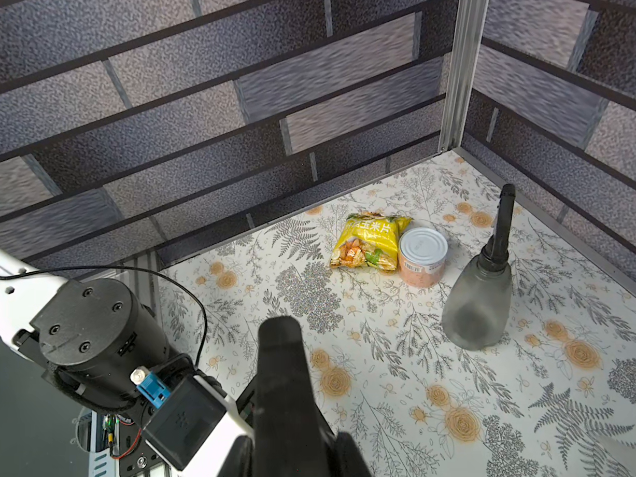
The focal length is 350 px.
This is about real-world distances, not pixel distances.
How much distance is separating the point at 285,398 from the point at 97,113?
0.60m

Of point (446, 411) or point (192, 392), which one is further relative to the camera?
point (446, 411)

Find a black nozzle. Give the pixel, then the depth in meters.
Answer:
(502, 230), 0.411 meters

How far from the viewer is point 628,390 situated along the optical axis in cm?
47.1

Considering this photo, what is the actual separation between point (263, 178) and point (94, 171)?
315mm

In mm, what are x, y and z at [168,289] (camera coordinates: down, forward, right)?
(94, 660, -296)

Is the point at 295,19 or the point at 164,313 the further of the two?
the point at 164,313

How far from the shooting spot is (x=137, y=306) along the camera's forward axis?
8.20 inches

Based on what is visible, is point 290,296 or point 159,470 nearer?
point 159,470

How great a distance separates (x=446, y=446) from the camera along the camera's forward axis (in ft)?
1.47

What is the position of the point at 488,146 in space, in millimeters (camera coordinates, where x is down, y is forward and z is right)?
(-182, 797, 362)

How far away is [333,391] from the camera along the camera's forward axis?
1.649 ft

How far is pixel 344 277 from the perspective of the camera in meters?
0.63

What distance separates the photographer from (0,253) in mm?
264

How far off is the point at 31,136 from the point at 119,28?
0.21 meters

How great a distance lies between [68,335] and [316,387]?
1.243 ft

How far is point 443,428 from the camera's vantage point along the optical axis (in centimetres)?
46.0

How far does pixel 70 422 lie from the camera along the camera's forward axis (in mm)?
506
